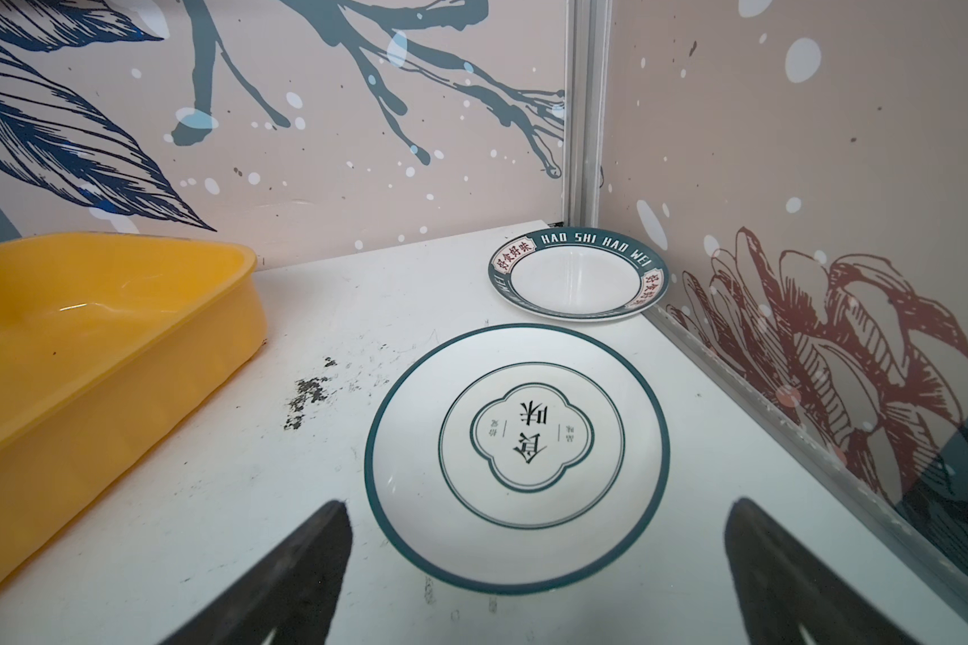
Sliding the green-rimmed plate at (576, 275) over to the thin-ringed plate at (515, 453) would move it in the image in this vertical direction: down.
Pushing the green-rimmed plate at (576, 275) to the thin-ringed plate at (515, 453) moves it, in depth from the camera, closer
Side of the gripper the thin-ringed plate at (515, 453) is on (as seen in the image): left
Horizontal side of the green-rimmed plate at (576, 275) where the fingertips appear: left
